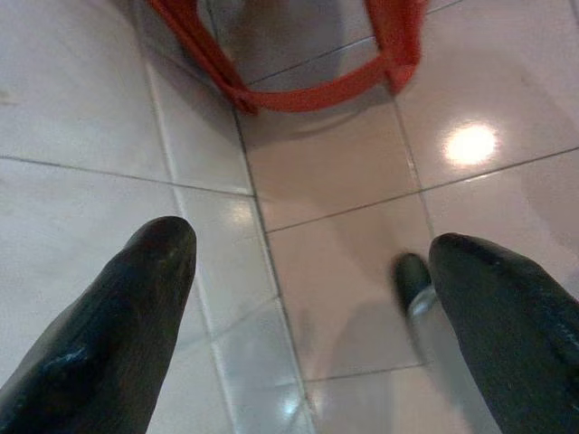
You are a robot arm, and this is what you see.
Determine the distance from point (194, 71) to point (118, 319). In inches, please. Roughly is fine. approx. 22 in
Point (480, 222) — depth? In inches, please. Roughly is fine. approx. 24 in
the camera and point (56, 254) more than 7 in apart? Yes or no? yes
